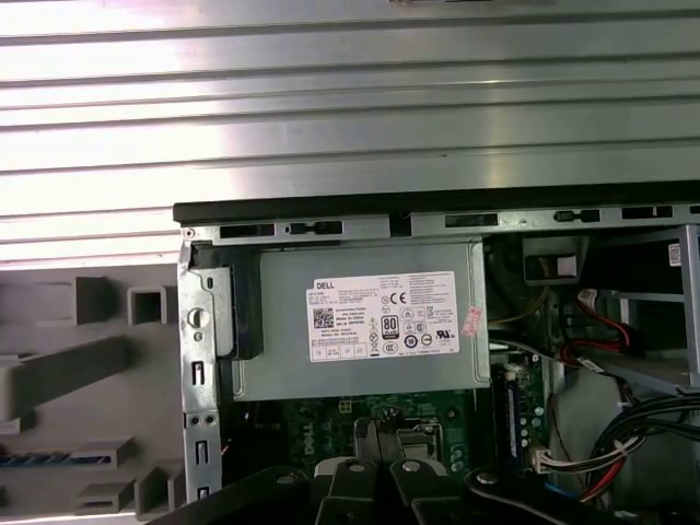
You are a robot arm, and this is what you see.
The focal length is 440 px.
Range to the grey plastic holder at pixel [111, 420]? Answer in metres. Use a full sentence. The grey plastic holder at pixel [111, 420] lies at roughly 0.367 metres from the camera.
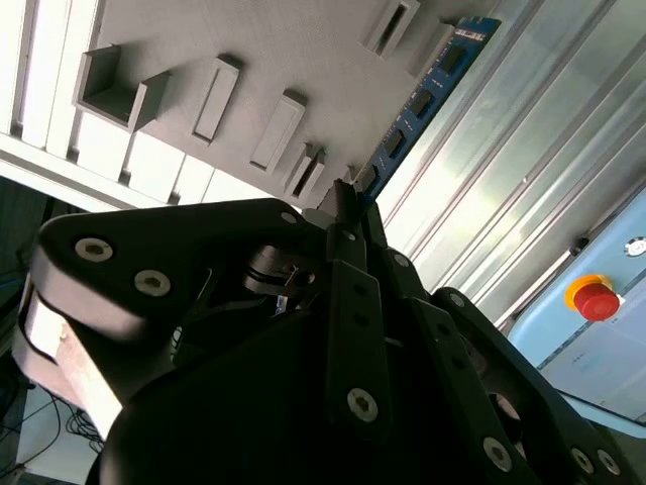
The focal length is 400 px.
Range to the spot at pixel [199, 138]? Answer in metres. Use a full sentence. The spot at pixel [199, 138] lies at roughly 0.274 metres from the camera.
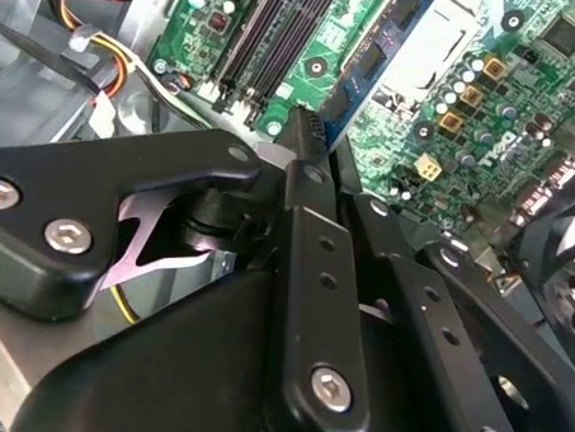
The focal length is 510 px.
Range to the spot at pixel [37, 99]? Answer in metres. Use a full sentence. The spot at pixel [37, 99] lies at roughly 0.193 metres from the camera.
